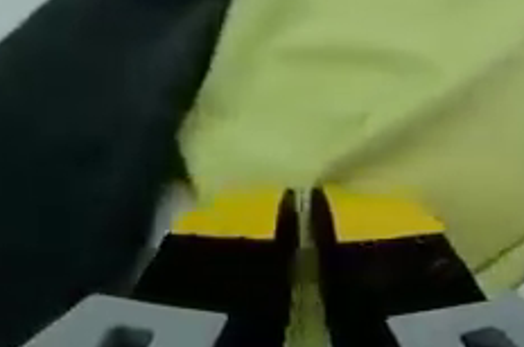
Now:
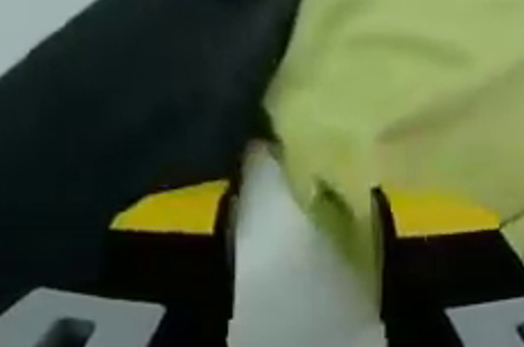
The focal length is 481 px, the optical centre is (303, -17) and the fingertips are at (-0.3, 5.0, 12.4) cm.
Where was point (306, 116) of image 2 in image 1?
[229, 149]
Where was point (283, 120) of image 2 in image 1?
[201, 157]
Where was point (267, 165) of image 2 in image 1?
[188, 205]
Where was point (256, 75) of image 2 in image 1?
[176, 100]
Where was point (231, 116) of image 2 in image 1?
[152, 144]
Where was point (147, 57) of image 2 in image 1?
[67, 84]
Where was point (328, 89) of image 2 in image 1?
[256, 114]
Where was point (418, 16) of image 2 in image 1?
[364, 20]
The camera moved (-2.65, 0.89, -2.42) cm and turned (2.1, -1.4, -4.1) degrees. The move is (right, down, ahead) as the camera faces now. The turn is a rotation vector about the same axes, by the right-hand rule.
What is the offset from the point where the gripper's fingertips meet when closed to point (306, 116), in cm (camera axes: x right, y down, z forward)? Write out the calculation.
Match in image 1: (229, 149)
Lens distortion: small
With the camera's turn undone = (229, 149) rotated by (-2.1, 1.4, 4.1) degrees = (228, 163)
Disparity in x = 228 - 306 = -78 px
Pixels from centre = 228 - 303 = -75 px
Depth = (focal length × move right - pixels from centre × move ahead) / disparity = (481 × (-2.65) - (-75) × (-2.42)) / (-78) = (-1274.65 - 181.5) / (-78) = -1456.15 / (-78) = 18.7 cm
Right of the camera ≈ 0.1 cm
Down from the camera ≈ 5.3 cm
Offset = (right, down, depth) - fingertips = (0.1, 5.3, 18.7) - (-0.3, 5.0, 12.4) = (0.4, 0.3, 6.3) cm
Between the fingers? no
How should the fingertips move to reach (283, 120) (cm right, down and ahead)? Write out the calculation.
Match in image 1: (201, 157)
Lens distortion: large, but it has little effect on this depth
With the camera's turn undone = (201, 157) rotated by (-2.1, 1.4, 4.1) degrees = (199, 169)
Disparity in x = 199 - 283 = -84 px
Pixels from centre = 199 - 303 = -104 px
Depth = (focal length × move right - pixels from centre × move ahead) / disparity = (481 × (-2.65) - (-104) × (-2.42)) / (-84) = (-1274.65 - 251.68) / (-84) = -1526.33 / (-84) = 18.2 cm
Right of the camera ≈ -0.8 cm
Down from the camera ≈ 5.3 cm
Offset = (right, down, depth) - fingertips = (-0.8, 5.3, 18.2) - (-0.3, 5.0, 12.4) = (-0.5, 0.3, 5.8) cm
Between the fingers? no
